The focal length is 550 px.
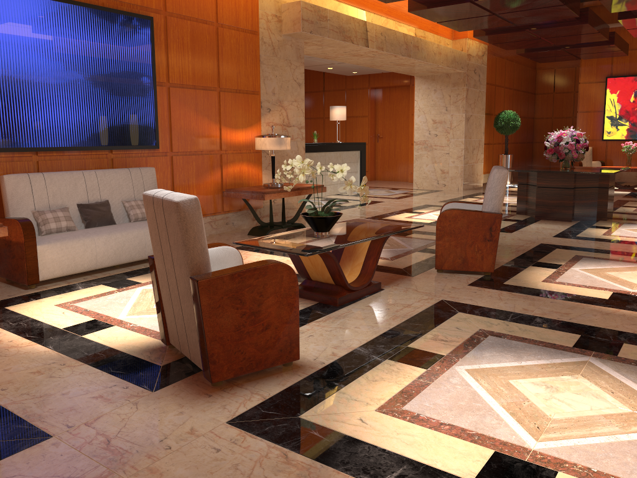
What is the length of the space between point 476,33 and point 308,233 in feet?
28.3

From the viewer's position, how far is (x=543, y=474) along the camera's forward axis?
2.03 metres

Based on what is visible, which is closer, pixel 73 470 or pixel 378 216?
pixel 73 470

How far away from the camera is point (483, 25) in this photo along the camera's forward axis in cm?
1019

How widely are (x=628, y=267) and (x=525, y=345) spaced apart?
2.63 m

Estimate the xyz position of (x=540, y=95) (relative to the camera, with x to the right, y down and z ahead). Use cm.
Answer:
(737, -403, 1831)

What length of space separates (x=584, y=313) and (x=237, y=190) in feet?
14.1

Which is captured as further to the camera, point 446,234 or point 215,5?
point 215,5

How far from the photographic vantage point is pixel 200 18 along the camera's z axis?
22.1ft

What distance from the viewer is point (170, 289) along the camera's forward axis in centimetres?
298

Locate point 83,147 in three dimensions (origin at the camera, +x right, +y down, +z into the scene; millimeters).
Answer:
(-2373, -698, 5570)

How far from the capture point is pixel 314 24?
8033 millimetres

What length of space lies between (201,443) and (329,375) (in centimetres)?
84

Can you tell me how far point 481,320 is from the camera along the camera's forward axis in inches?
148

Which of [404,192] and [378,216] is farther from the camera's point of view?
[404,192]

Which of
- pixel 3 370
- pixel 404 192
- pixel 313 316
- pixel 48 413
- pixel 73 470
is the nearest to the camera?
pixel 73 470

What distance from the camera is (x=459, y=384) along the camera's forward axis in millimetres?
2777

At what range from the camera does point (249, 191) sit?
679 centimetres

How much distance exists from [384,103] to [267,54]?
861 centimetres

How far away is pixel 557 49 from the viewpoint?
42.9 ft

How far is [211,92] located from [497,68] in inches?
423

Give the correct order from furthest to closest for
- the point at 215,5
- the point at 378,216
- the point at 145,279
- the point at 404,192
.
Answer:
the point at 404,192, the point at 378,216, the point at 215,5, the point at 145,279

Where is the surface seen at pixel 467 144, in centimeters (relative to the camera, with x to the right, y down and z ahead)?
(354, -172, 1310)
